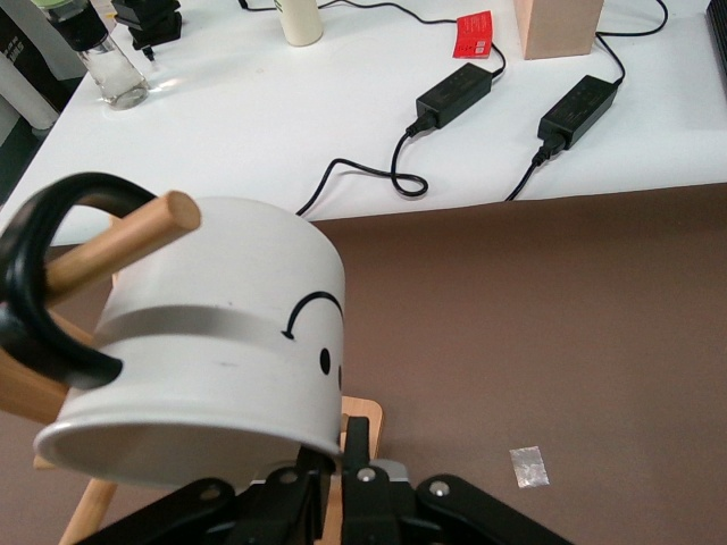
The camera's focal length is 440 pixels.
The wooden peg located at (119, 243) and pixel (470, 388): how much farther off is the second one? Reply in plain English.
Answer:
Roughly 29.9 cm.
What's the range from the camera to the small scrap located at (528, 466)? Reply in plain English.
Answer:
About 35.7 cm from the camera.
depth of pixel (280, 105)
Reply in plain English.
Answer:
67.9 cm.
Say whether pixel (528, 107) is located less than 32 cm from the camera that shot this. (yes/no)
Answer:
no
Judging from the image, how far is the small scrap located at (528, 466) from the wooden peg located at (119, 243)? Reply in plain English.
Answer:
The distance is about 35.8 cm.
Checking: how far is pixel (272, 497) from my camera right now? Reply in plain English.
Answer:
Pixel (272, 497) sits about 10.8 cm away.
Is pixel (275, 41) farther from the camera than pixel (356, 457), or is it the other way around? Reply in plain English.
Answer:
That's pixel (275, 41).
